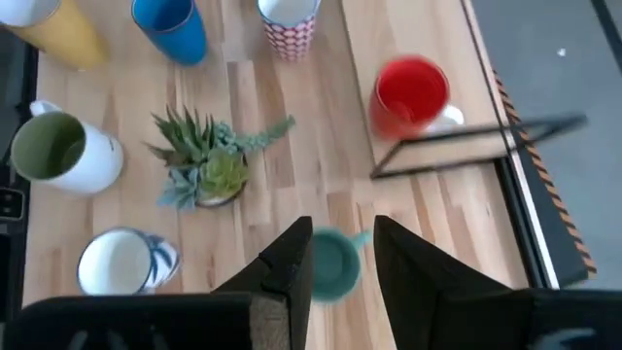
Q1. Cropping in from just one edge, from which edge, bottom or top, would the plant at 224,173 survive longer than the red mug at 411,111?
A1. Top

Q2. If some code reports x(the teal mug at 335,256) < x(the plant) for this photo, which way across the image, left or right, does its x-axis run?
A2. Left

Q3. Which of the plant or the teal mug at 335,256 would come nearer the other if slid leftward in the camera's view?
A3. The teal mug

